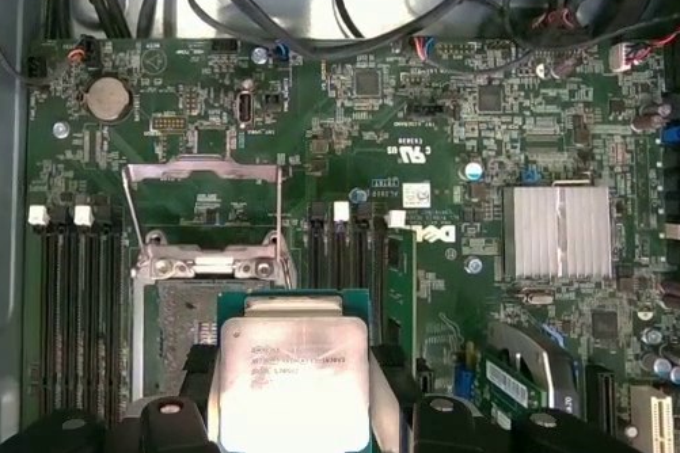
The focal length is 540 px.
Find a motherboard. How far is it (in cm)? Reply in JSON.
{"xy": [493, 206], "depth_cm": 25.2}
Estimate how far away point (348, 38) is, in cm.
26.8
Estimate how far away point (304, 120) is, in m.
0.255
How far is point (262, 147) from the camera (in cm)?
25.5
